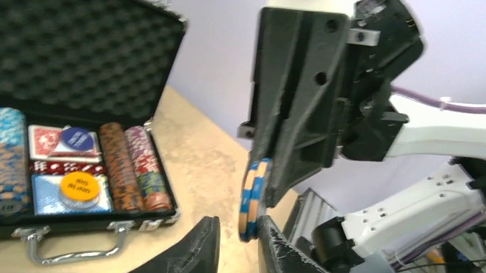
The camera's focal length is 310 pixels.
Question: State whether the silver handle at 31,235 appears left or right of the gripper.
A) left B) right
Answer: A)

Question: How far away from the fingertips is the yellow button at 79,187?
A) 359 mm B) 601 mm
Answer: A)

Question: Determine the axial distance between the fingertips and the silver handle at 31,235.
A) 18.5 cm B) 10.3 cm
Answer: B)

